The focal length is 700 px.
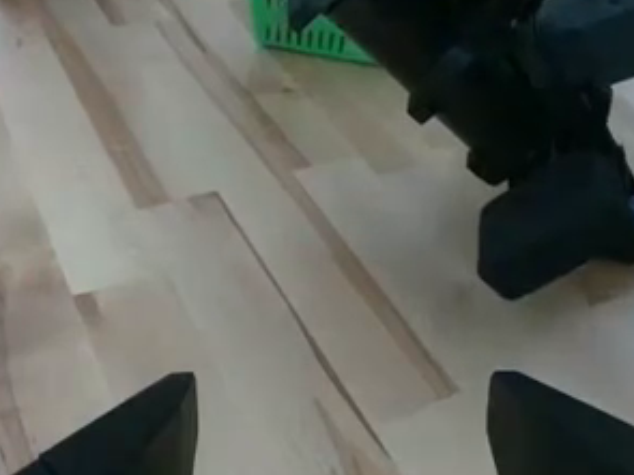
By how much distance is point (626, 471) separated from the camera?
2.81 inches

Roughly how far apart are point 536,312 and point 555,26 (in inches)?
5.01

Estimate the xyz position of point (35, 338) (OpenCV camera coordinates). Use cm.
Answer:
(-11.7, 4.2, 28.2)

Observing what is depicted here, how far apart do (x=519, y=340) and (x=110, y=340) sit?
0.585 feet

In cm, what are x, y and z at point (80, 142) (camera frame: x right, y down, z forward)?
(-13.0, -5.1, 37.8)

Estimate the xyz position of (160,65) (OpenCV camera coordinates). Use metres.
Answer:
(-0.100, -0.109, 0.444)

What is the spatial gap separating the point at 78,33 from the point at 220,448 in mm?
322

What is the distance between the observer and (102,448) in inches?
2.94

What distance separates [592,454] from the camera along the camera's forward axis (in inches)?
3.03

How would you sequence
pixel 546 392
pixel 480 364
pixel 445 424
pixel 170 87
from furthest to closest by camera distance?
pixel 170 87 > pixel 480 364 > pixel 445 424 > pixel 546 392

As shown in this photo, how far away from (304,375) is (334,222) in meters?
0.097

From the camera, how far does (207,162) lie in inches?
14.96

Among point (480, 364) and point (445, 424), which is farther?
point (480, 364)

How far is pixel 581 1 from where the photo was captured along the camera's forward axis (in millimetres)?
275

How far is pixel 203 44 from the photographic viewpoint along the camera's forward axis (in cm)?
47.0

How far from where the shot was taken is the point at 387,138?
1.362 ft

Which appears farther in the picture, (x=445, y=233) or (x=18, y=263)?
(x=445, y=233)

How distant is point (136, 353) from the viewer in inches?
11.14

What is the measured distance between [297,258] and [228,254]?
0.108 feet

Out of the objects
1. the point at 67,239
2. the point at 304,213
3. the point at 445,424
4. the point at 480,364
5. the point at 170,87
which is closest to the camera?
the point at 445,424

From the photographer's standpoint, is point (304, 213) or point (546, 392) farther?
point (304, 213)

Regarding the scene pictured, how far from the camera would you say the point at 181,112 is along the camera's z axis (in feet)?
1.343

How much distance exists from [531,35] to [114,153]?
0.713 feet
